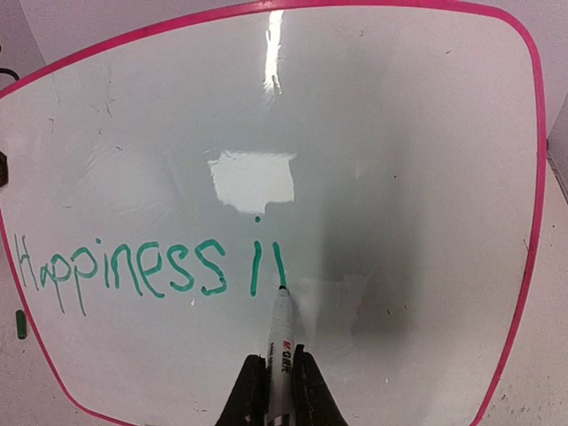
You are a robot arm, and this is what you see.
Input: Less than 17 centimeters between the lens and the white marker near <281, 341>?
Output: yes
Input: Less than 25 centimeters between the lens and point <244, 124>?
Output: yes
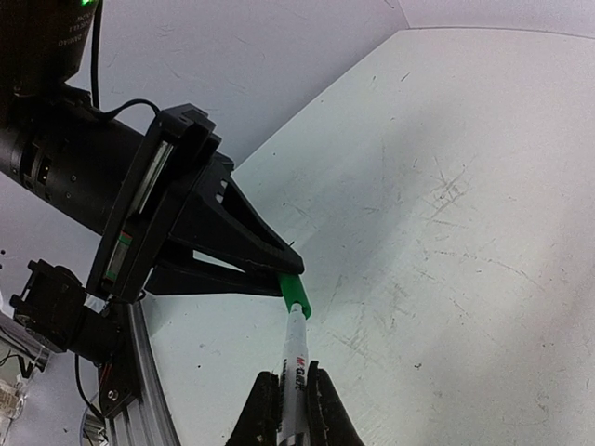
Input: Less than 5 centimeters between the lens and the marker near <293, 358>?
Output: no
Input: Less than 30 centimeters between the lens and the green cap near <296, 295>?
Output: yes
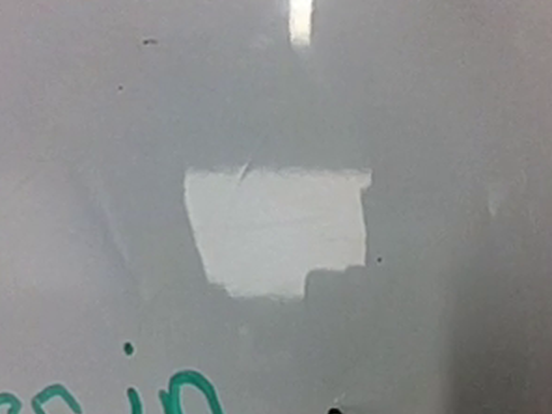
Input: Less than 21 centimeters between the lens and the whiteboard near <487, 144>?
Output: yes
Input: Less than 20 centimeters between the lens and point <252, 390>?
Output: yes
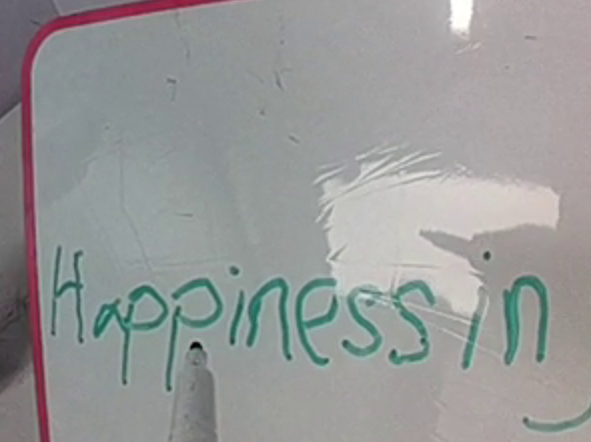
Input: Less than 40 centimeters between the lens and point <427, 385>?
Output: yes
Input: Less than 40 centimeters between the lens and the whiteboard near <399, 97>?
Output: yes
